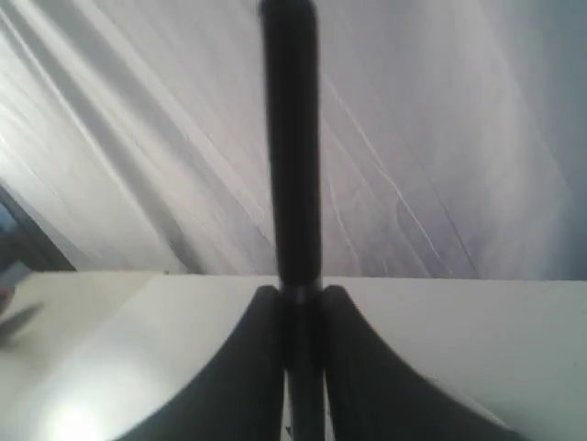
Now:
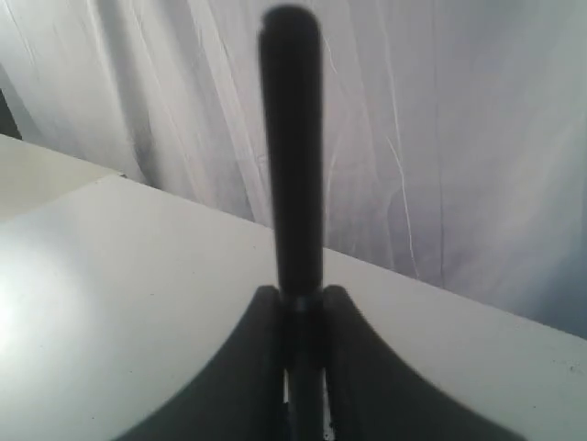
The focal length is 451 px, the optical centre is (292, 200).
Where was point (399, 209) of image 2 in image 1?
[407, 218]
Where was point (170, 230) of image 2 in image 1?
[215, 309]
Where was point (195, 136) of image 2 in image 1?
[213, 216]
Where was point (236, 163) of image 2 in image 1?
[255, 226]
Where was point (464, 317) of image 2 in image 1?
[493, 299]
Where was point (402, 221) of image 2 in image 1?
[414, 228]
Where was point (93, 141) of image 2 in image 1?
[133, 250]
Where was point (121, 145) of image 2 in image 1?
[157, 246]
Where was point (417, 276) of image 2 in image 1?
[450, 272]
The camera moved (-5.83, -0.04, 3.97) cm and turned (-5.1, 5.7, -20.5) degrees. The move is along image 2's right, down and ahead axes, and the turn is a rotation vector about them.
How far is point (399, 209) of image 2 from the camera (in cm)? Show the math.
Same point in image 1: (407, 218)
Lens distortion: small
Without the rotation = (407, 218) rotated by (5.1, -5.7, 20.5) degrees = (355, 209)
Disparity in x = 355 - 399 = -44 px
Pixels from centre = 355 - 292 = 63 px
Depth = (focal length × move right - pixels from centre × move ahead) / disparity = (451 × (-5.83) - 63 × 3.97) / (-44) = (-2629.33 - 250.11) / (-44) = -2879.44 / (-44) = 65.4 cm
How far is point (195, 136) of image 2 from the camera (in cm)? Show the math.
Same point in image 1: (213, 216)
Lens distortion: small
Without the rotation = (213, 216) rotated by (5.1, -5.7, 20.5) degrees = (173, 139)
Disparity in x = 173 - 195 = -22 px
Pixels from centre = 173 - 292 = -119 px
Depth = (focal length × move right - pixels from centre × move ahead) / disparity = (451 × (-5.83) - (-119) × 3.97) / (-22) = (-2629.33 - (-472.43)) / (-22) = -2156.9 / (-22) = 98.0 cm
